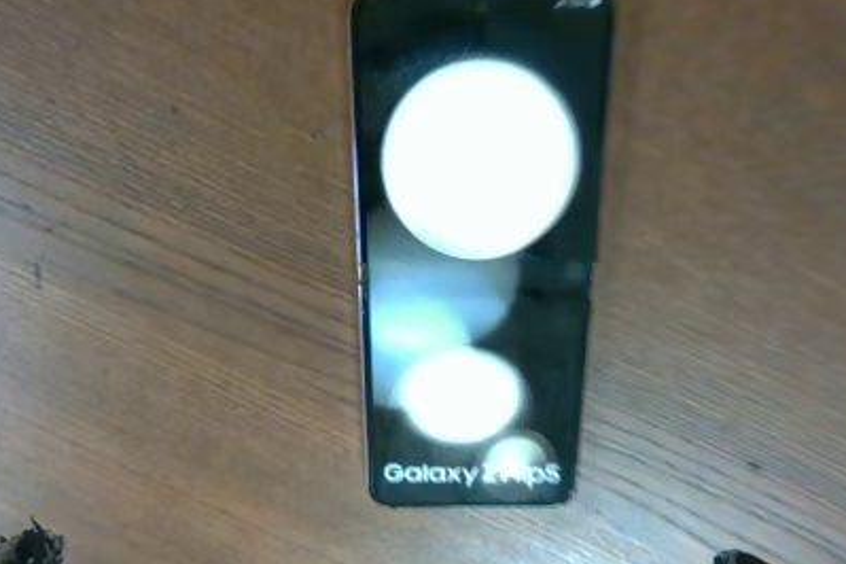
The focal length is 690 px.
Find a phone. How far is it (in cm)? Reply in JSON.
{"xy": [482, 54], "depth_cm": 18.6}
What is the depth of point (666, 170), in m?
0.202
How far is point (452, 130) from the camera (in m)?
0.194
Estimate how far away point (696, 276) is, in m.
0.213
